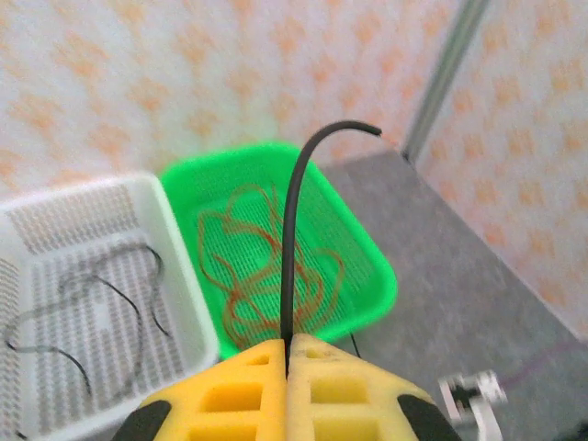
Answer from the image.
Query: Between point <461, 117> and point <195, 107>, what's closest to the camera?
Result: Point <195, 107>
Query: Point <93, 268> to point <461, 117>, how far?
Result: Approximately 73.6 cm
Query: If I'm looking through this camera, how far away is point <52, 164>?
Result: Approximately 52.5 cm
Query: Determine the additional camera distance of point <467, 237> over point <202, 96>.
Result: Approximately 13.7 cm
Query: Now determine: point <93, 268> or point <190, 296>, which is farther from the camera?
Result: Point <93, 268>
